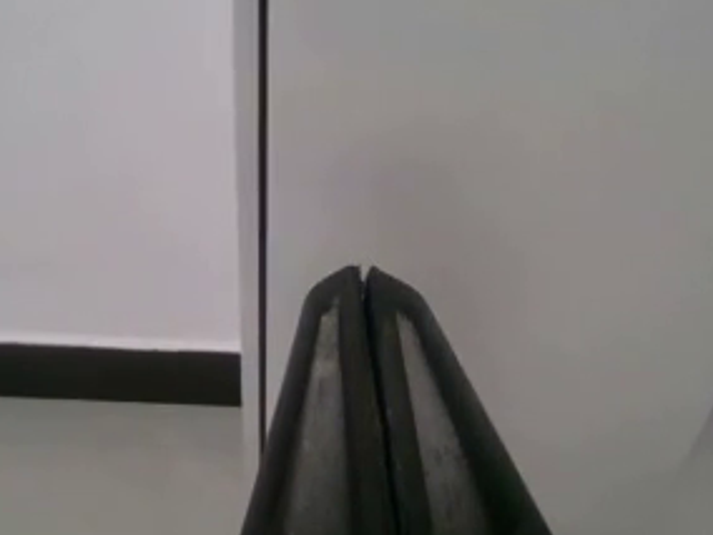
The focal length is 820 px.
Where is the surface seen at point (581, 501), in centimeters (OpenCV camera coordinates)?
(14.3, 15.1, 53.0)

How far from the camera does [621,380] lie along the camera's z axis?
45.9cm

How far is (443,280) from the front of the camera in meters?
0.41

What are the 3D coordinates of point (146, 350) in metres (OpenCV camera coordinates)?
(-0.214, 0.083, 0.806)

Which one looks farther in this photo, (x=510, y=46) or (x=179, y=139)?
(x=179, y=139)

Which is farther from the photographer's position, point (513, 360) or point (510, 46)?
point (513, 360)

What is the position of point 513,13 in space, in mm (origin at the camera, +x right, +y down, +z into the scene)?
(59, -97, 329)

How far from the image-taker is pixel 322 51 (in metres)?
0.33

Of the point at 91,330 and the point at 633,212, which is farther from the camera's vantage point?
the point at 91,330

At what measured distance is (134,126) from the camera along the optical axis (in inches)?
26.45

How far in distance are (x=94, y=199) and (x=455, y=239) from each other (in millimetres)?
426

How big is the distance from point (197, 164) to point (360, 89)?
1.232 ft

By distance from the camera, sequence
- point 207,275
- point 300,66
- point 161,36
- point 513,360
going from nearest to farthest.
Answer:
point 300,66 < point 513,360 < point 161,36 < point 207,275

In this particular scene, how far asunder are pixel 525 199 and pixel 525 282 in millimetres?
49

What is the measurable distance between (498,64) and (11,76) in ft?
1.50

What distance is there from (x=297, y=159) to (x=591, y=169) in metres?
0.13

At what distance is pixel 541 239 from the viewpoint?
0.40 m

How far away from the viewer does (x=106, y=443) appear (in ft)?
2.64

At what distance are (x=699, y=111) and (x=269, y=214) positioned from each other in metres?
0.19

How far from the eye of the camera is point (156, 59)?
640 millimetres

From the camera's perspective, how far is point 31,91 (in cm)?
65.1

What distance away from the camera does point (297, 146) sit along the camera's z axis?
35.8cm

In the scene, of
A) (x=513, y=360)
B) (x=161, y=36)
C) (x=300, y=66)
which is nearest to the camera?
(x=300, y=66)
